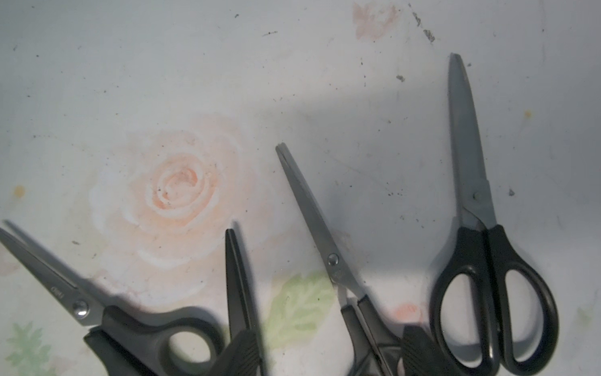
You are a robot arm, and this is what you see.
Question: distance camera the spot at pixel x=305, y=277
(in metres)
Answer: In camera coordinates, the spot at pixel x=305, y=277 has a depth of 0.156m.

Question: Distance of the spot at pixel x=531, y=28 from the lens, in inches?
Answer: Relative to the camera, the spot at pixel x=531, y=28 sits at a depth of 6.4in.

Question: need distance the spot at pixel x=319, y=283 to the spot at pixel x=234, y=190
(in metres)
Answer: Measured in 3D, the distance from the spot at pixel x=319, y=283 to the spot at pixel x=234, y=190 is 0.070m.

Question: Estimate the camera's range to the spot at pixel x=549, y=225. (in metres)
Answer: From where the picture was taken, the spot at pixel x=549, y=225 is about 0.151m away.

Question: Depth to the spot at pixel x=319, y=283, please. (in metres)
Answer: Seen from the camera, the spot at pixel x=319, y=283 lies at a depth of 0.155m.

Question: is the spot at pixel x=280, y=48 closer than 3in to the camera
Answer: no

